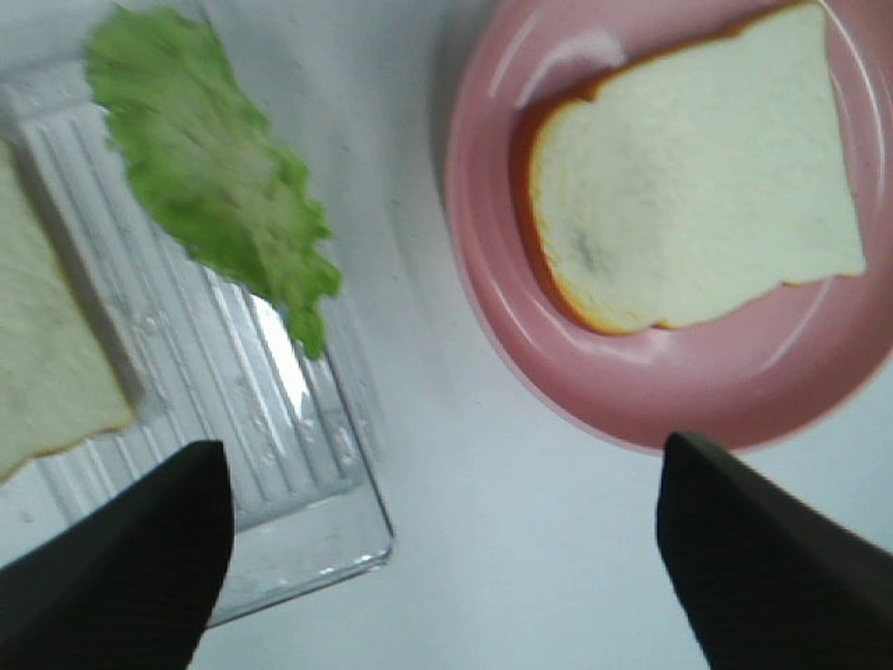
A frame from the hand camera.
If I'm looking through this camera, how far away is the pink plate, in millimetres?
304mm
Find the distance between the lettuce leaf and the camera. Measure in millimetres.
210mm
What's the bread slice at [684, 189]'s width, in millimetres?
128mm
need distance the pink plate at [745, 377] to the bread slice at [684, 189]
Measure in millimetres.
96mm
